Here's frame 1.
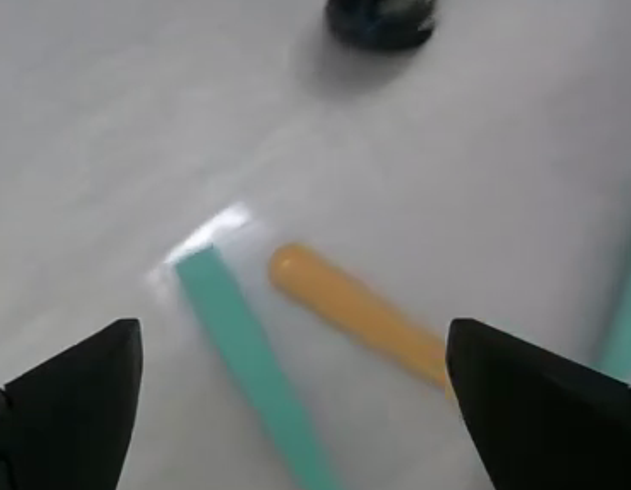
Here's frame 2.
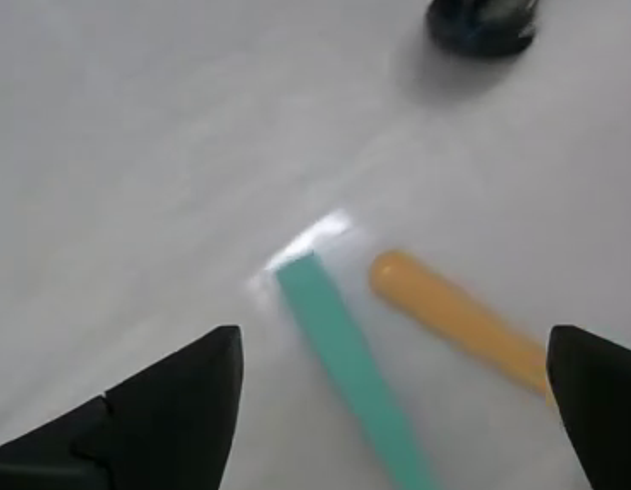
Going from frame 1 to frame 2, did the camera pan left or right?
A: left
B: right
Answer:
A
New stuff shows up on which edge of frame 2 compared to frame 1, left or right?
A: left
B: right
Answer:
A
